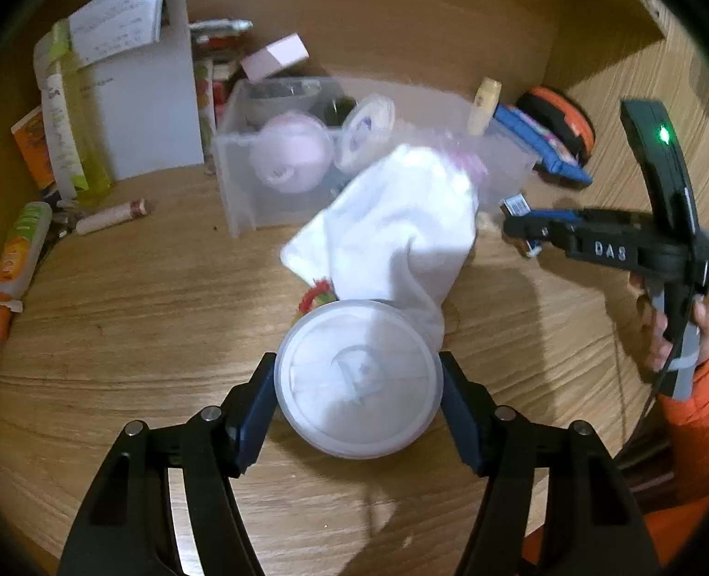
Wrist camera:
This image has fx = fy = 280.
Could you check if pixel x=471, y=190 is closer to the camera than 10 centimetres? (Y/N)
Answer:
N.
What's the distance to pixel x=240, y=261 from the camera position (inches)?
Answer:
6.9 inches.
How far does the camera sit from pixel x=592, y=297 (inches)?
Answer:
7.9 inches.
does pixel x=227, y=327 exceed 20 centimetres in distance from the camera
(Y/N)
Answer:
N.
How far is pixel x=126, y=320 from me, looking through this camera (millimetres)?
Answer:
135 millimetres.
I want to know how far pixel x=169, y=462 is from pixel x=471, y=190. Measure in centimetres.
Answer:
17.1 centimetres.
